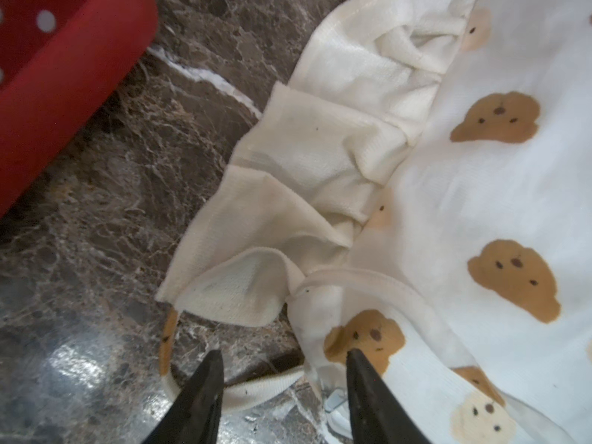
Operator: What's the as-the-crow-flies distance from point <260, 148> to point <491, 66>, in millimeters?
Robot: The segment joining point <260, 148> and point <491, 66> has a length of 144 millimeters.
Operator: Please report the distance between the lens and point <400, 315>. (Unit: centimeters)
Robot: The estimated depth of point <400, 315> from the camera is 11.5 centimeters.
